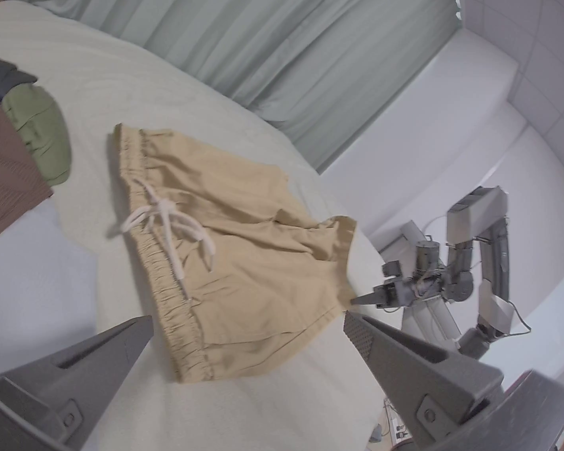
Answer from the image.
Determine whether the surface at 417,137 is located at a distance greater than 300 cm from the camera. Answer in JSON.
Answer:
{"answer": false}
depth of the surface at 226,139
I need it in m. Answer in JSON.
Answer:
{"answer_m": 0.529}
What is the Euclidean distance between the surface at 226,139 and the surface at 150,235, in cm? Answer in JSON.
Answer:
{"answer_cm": 44.3}
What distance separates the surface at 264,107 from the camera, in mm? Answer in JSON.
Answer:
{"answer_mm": 1315}
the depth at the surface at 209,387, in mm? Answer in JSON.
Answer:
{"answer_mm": 135}
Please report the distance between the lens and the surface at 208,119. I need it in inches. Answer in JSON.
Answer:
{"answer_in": 21.3}
